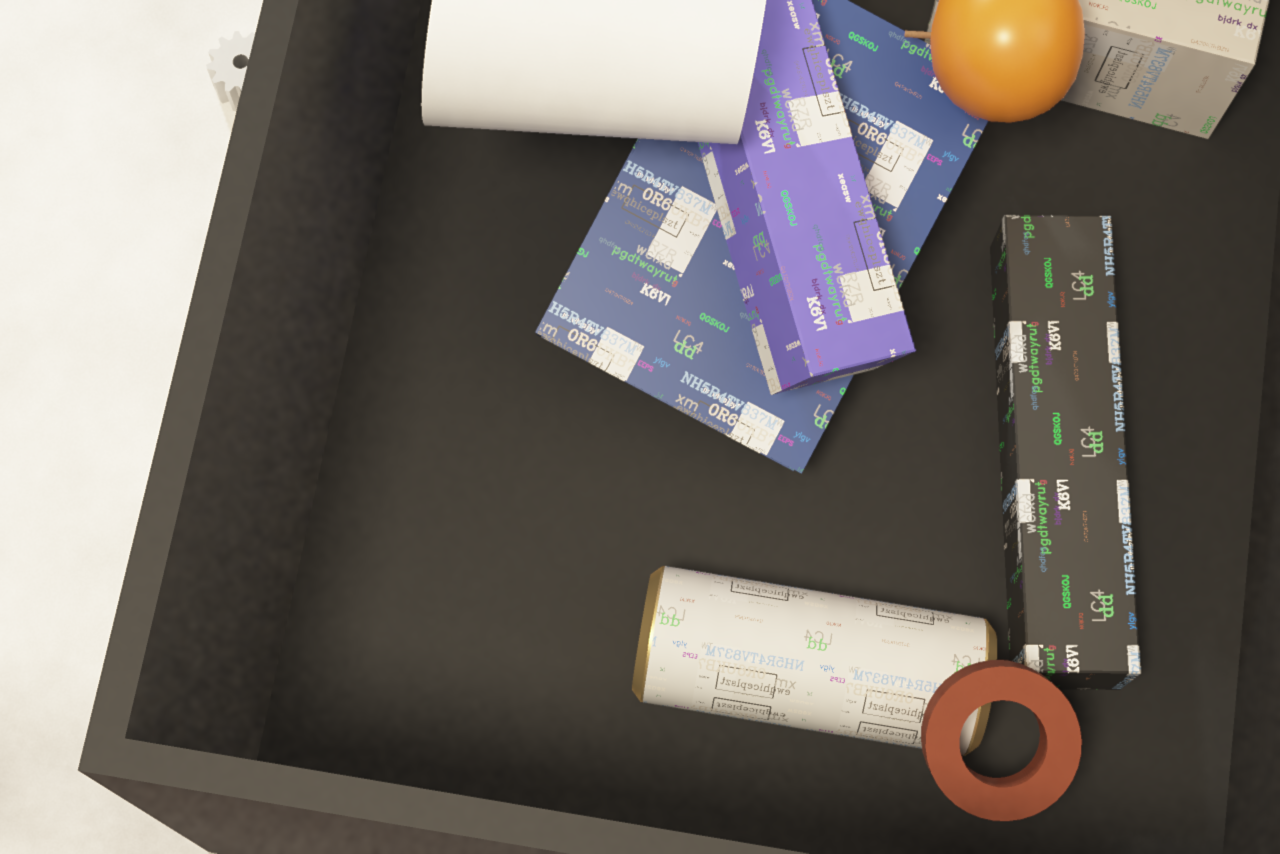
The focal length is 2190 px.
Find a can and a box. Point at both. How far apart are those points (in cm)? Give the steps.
Can: pixel (802, 656), depth ≈ 81.8 cm
Box: pixel (1063, 452), depth ≈ 86.0 cm
Offset across the image ≈ 13.0 cm
Depth offset = 86.0 − 81.8 = 4.2 cm
Total distance = √(offset across the image² + depth offset²) = √(13.0² + 4.2²) = 13.7 cm
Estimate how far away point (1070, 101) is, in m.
0.943
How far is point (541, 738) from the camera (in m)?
0.861
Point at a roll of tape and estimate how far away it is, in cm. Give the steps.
Location: (1023, 785)
Edges: (965, 667), (1037, 812)
Apparent size = √((1037 − 965)² + (812 − 667)²) = 162 px
Actual size ≈ 5.9 cm
Depth = focal length × actual size ÷ apparent size = 2190 × 5.9 ÷ 162 = 79.8 cm
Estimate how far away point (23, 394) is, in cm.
90.2
